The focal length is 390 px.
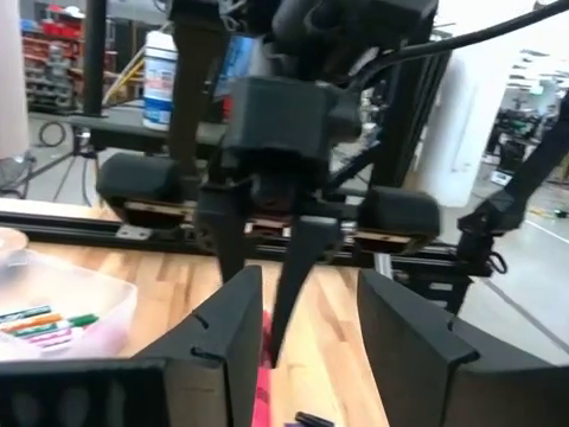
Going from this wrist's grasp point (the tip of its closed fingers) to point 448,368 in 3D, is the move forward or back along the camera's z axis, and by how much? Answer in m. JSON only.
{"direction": "back", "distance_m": 0.049}

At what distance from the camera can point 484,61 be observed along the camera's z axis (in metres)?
3.372

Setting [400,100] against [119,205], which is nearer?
[119,205]

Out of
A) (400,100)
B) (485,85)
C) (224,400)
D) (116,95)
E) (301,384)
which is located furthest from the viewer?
(485,85)

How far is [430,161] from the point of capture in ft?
12.461

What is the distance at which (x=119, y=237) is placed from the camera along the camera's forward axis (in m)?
0.636

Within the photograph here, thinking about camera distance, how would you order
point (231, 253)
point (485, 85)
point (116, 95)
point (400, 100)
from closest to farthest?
point (231, 253) → point (400, 100) → point (116, 95) → point (485, 85)

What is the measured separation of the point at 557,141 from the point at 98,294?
2.390 feet

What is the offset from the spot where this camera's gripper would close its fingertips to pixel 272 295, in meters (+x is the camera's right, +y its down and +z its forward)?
(-0.028, 0.105, 0.472)

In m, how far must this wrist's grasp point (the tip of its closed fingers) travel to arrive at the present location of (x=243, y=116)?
0.107

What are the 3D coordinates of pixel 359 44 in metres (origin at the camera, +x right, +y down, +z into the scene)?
(0.040, -0.090, 0.204)

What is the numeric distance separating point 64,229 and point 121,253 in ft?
0.361

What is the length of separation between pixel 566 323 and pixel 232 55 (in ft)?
8.110

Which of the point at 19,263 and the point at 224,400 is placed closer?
the point at 224,400

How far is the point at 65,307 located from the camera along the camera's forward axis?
449 millimetres

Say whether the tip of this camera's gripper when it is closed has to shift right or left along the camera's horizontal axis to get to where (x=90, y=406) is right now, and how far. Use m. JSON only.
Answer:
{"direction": "left", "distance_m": 0.027}

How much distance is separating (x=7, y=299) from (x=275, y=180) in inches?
16.30

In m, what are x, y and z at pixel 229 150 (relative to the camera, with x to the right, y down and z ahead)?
(-0.029, -0.033, 0.199)

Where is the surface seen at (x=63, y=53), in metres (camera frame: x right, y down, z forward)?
(-2.367, -1.706, 4.053)

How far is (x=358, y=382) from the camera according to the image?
0.432 metres

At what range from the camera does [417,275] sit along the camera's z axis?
0.736m

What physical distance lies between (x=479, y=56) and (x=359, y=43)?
3795 millimetres

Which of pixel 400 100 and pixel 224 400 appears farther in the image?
pixel 400 100

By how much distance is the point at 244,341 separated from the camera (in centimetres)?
7.5

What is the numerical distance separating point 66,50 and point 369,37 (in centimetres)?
480.7

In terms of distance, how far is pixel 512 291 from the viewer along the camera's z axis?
2.543 metres

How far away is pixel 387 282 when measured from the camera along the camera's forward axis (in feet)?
0.309
